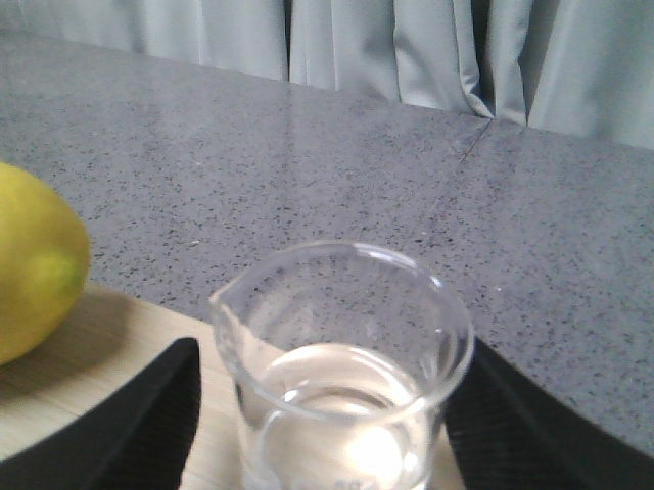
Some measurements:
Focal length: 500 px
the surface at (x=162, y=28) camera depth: 55 centimeters
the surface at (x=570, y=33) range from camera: 37 centimeters
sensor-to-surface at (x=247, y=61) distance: 51 centimeters
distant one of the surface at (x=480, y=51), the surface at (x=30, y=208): The surface at (x=480, y=51)
